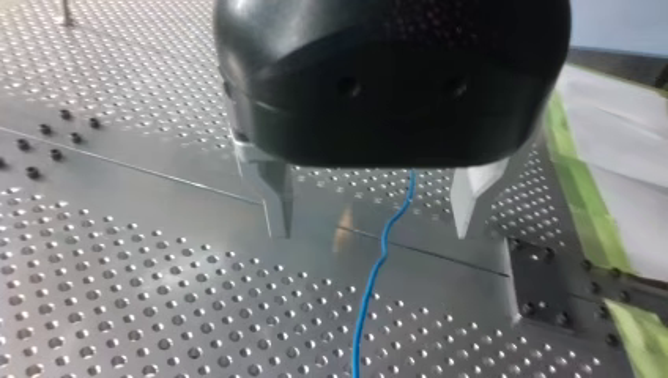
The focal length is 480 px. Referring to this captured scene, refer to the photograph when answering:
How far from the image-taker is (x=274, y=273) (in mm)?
375

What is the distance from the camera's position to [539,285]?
426 mm

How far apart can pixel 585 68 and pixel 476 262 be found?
28.76 inches

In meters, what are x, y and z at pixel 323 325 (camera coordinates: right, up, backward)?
(-0.011, -0.088, -0.347)

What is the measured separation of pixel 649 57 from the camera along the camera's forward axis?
1041 mm

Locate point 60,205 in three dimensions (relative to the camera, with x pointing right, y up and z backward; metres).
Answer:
(-0.221, -0.001, -0.381)

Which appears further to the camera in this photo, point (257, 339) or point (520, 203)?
point (520, 203)

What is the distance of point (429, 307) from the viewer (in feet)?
1.254

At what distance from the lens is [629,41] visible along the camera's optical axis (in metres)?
0.988

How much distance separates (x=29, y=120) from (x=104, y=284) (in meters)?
0.223

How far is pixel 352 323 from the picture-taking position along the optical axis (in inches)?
13.92

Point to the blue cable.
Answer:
(378, 266)

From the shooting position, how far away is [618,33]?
1.005 meters

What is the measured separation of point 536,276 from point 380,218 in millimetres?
150

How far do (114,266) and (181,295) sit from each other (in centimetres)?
5.5

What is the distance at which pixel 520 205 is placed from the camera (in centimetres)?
52.6

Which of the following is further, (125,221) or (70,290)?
(125,221)

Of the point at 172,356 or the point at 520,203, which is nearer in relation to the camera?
the point at 172,356
